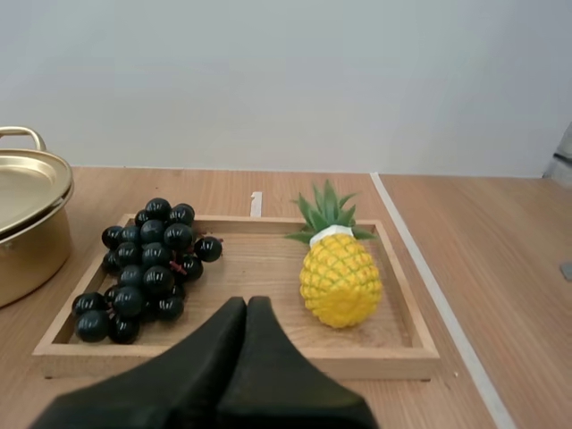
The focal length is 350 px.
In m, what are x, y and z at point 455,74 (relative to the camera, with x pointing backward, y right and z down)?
(-0.429, 0.209, -0.179)

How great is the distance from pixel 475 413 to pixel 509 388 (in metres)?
0.037

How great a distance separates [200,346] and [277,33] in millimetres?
398

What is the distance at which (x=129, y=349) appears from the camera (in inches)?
8.69

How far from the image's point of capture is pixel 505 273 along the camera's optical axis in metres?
0.334

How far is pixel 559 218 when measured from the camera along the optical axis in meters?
0.423

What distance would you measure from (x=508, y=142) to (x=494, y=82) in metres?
0.094

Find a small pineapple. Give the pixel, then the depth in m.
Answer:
(339, 269), 0.234 m

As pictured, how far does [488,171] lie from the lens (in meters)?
0.507

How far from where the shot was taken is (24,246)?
0.257m

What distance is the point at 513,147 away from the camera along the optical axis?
488mm

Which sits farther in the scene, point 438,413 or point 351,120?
point 351,120

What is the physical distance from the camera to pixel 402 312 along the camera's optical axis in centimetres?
27.2

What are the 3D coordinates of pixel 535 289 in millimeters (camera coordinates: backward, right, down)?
(-318, 229, 66)

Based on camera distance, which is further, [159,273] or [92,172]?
[92,172]

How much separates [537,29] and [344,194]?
0.969ft

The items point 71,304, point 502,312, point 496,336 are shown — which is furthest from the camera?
point 502,312

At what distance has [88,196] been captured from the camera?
1.368ft

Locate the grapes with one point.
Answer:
(147,264)
